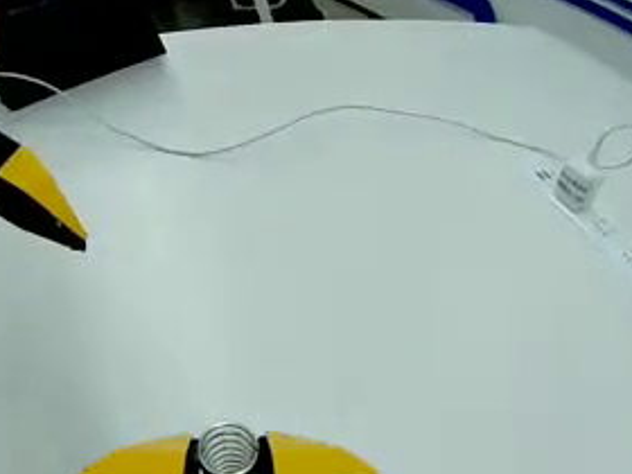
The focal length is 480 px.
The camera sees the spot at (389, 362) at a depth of 26.0 centimetres.
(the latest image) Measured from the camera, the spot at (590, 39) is 188.4 centimetres away.
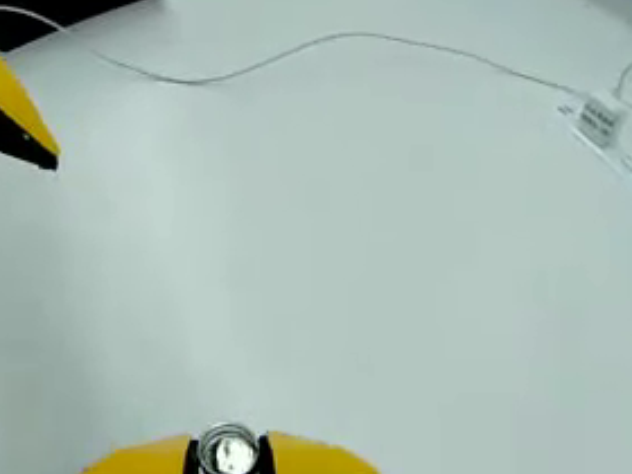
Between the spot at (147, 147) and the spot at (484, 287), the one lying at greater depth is the spot at (147, 147).
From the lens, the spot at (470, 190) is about 29.5 centimetres away.
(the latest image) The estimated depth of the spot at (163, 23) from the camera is 44.5 centimetres.
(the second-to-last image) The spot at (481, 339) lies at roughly 27.9 centimetres from the camera.
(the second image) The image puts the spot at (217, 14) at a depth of 47.2 centimetres.
